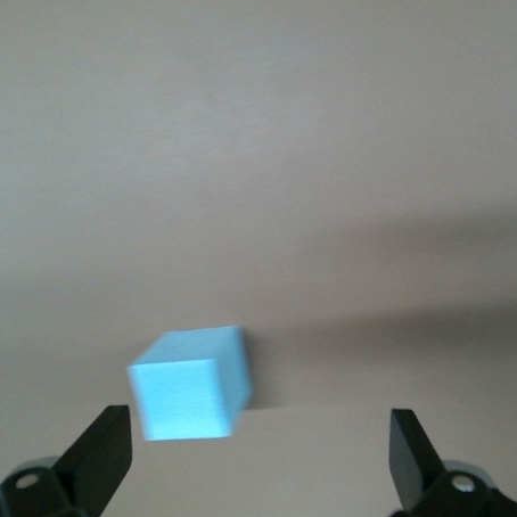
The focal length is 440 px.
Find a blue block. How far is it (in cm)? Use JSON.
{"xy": [190, 383], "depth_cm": 29.0}
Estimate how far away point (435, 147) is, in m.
0.30
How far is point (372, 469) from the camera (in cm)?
35.8
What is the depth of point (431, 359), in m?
0.33
